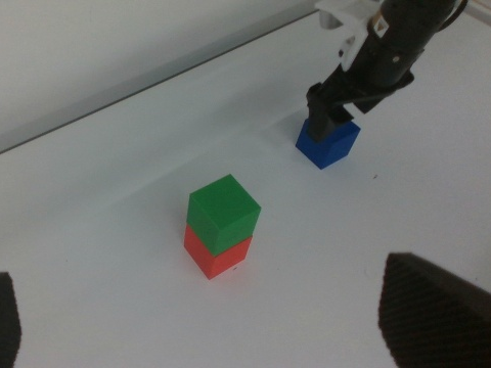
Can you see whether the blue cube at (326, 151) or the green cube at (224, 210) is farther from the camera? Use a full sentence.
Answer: From the camera's viewpoint, the farther of the blue cube at (326, 151) and the green cube at (224, 210) is the blue cube.
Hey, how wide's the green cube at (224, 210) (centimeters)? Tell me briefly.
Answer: Measured across, the green cube at (224, 210) comes to 6.6 centimeters.
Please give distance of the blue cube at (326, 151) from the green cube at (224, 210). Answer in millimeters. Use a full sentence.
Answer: The distance of the blue cube at (326, 151) from the green cube at (224, 210) is about 224 millimeters.
